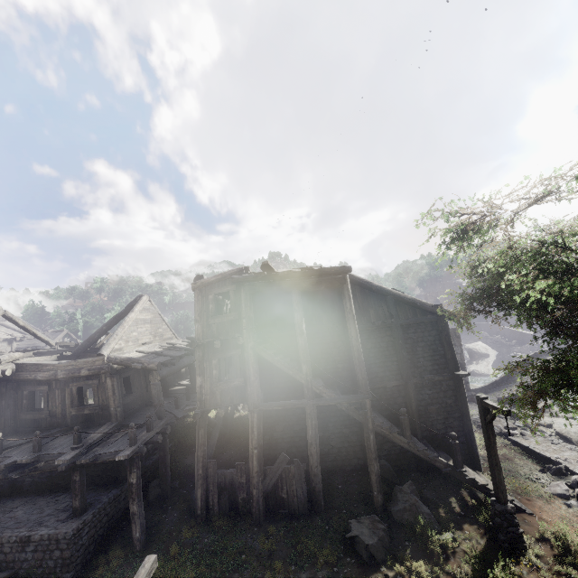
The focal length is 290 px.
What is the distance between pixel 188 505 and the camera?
12.2m

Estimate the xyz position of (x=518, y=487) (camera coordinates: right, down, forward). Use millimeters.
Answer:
(10221, 8815, 12852)

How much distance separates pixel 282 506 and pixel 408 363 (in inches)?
331

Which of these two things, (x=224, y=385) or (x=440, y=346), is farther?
(x=440, y=346)

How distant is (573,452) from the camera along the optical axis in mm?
14875

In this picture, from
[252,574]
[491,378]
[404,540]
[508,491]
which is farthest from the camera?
[491,378]

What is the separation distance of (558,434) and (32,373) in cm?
2947

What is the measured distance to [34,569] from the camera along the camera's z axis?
9414 millimetres

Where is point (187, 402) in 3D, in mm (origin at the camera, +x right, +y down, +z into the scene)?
(-5636, 6287, 16031)

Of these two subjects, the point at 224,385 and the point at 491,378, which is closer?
the point at 224,385

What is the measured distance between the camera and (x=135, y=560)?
33.0 ft

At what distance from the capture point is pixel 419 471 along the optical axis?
13.5 m

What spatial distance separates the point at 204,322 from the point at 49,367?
784 centimetres

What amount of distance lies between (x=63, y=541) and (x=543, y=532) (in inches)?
646

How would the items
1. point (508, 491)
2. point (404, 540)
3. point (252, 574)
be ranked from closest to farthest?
point (252, 574), point (404, 540), point (508, 491)

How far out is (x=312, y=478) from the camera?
37.7 feet

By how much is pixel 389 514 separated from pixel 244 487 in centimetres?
572

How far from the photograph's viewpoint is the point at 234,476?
11727 mm

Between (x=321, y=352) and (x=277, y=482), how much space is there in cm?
582

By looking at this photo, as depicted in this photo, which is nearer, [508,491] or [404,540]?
[404,540]

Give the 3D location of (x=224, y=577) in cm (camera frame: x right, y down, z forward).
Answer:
(-206, 920, 921)

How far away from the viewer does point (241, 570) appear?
9367 millimetres

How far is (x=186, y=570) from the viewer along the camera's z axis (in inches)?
364
